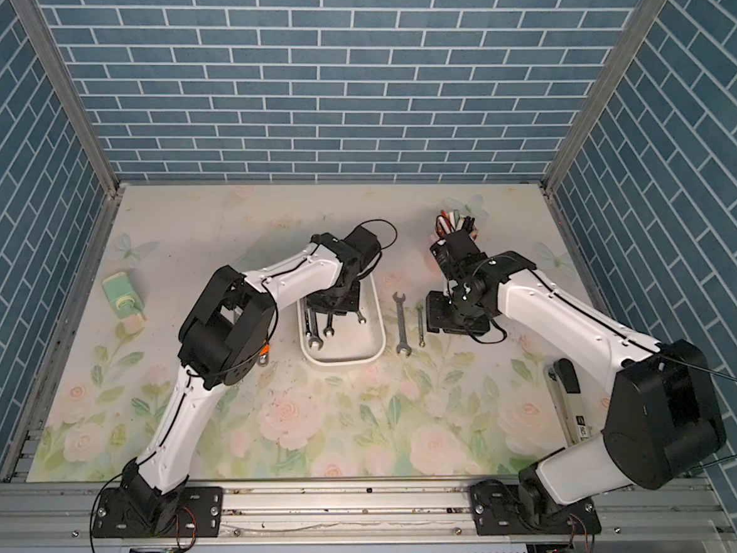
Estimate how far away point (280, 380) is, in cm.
89.6
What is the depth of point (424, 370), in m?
0.913
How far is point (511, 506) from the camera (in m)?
0.750
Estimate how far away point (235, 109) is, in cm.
109.0
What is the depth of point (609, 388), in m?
0.477
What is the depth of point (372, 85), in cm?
103.9
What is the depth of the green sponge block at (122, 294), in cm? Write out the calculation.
Edges: (112, 273), (131, 316)
Real size ≈ 9.8 cm
Apparent size = sqrt((131 - 112)^2 + (316 - 273)^2) = 47 px
Focal length ≈ 460 px
Depth = focal length * real size / apparent size = 460 * 9.8 / 47 = 95.9 cm
